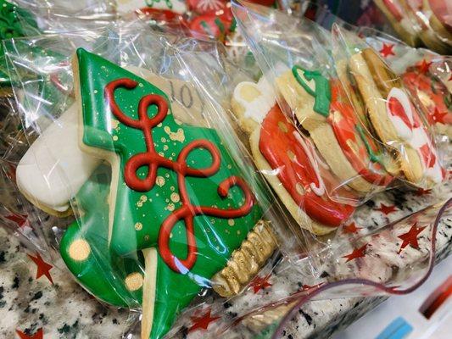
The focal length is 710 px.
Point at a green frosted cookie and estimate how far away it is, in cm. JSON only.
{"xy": [96, 248], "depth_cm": 27.4}
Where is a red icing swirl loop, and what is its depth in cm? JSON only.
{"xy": [176, 168], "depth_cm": 27.4}
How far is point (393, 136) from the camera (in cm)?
31.8
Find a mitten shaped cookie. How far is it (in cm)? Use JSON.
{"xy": [289, 160], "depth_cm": 29.4}
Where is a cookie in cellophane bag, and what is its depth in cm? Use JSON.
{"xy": [140, 172], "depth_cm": 26.7}
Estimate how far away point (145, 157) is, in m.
0.27
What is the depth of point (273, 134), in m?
0.30
